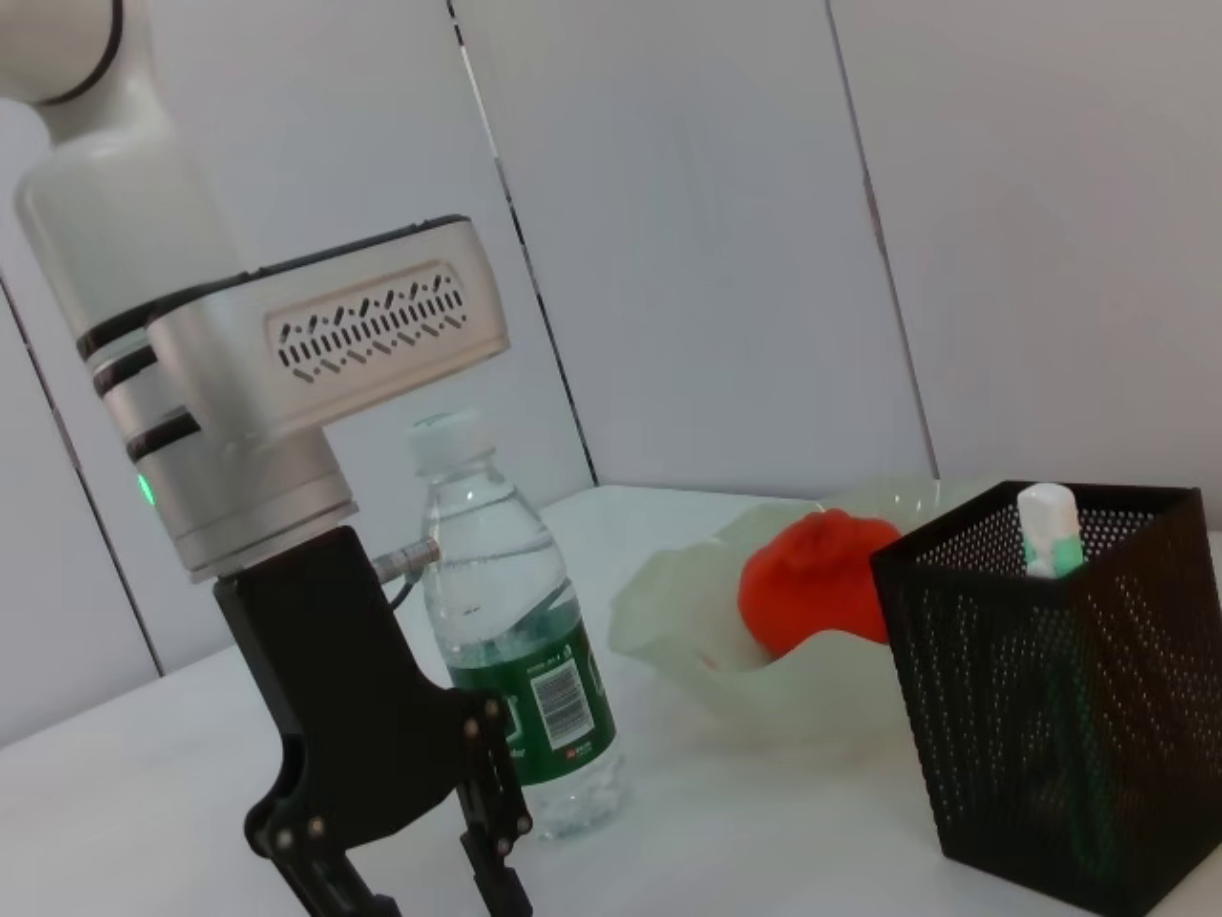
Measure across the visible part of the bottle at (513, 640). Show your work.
Actual size ≈ 17.7 cm
Edges: (444, 415), (572, 831)
Apparent size = √((572 - 444)² + (831 - 415)²) = 435 px
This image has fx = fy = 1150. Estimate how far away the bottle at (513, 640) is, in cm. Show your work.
Depth = focal length × actual size / apparent size = 1150 × 17.7 / 435 = 46.8 cm
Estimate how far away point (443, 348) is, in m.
0.333
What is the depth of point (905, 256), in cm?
70.0
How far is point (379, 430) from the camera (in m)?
0.968
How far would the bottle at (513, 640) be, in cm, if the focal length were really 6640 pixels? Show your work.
Depth = focal length × actual size / apparent size = 6640 × 17.7 / 435 = 270.2 cm
